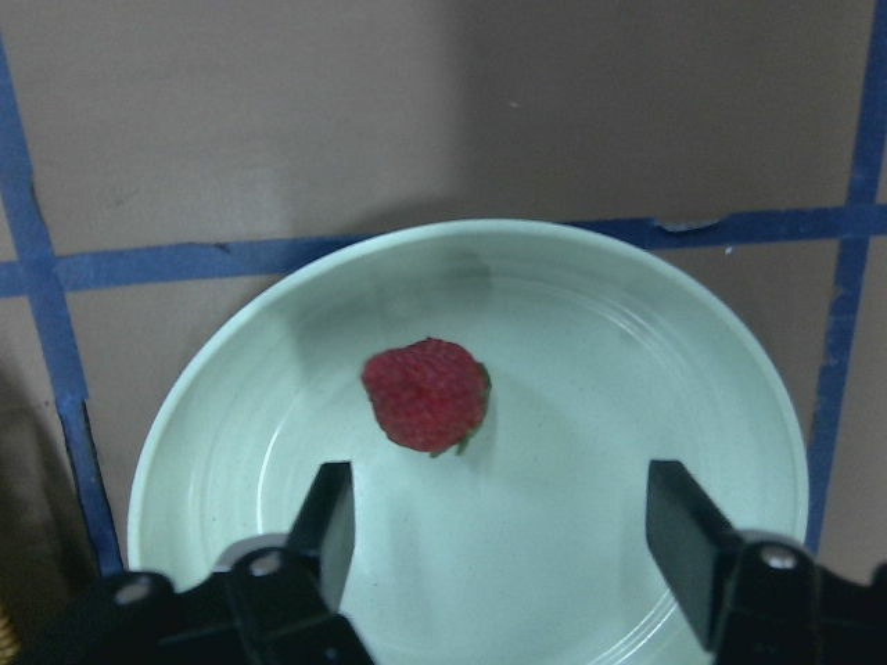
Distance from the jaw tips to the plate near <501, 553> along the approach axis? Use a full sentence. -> Measured along the approach axis, the fingertips are short of the plate near <501, 553> by 4.6 centimeters.
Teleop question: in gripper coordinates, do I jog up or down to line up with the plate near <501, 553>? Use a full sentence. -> For pointing at the plate near <501, 553>, the required vertical shift in the gripper's own frame is down.
